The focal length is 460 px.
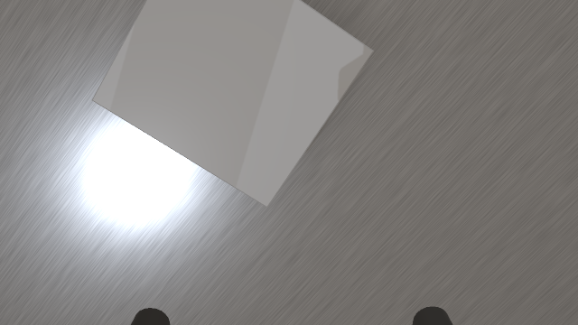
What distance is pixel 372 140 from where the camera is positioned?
37.5 cm

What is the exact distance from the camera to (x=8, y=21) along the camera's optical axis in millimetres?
351

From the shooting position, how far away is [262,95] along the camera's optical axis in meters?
0.289

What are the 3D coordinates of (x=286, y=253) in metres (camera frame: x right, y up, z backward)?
(-0.002, -0.080, -0.401)

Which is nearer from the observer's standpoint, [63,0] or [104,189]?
[63,0]

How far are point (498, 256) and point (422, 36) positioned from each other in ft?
0.669

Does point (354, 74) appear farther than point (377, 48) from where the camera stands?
No

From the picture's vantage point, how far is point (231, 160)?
0.300 metres

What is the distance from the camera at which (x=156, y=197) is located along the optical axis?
1.271ft

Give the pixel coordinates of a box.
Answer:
(233, 84)

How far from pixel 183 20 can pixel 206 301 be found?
0.251 metres

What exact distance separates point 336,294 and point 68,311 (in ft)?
0.802

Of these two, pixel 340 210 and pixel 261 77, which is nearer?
pixel 261 77

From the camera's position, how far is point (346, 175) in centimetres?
38.3

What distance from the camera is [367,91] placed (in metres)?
0.365

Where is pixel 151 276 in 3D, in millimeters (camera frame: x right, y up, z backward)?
(-123, -102, -406)

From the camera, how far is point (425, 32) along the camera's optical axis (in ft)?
1.160

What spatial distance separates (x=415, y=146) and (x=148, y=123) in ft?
0.697
